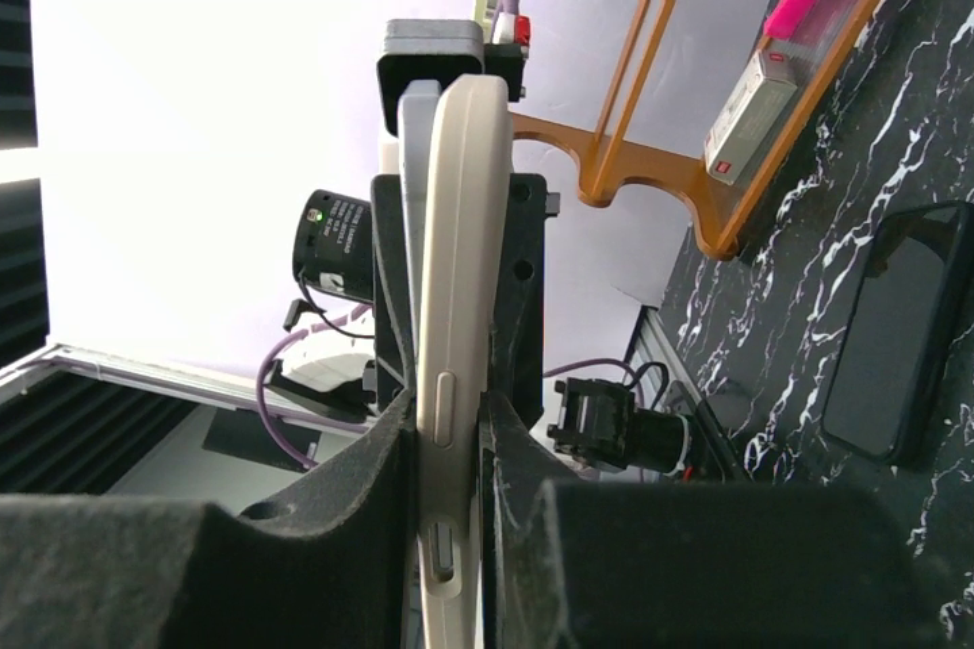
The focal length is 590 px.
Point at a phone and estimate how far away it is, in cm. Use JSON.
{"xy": [928, 237], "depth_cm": 32.8}
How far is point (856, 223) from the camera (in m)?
0.42
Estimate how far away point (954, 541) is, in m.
0.28
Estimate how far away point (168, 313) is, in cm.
93.0
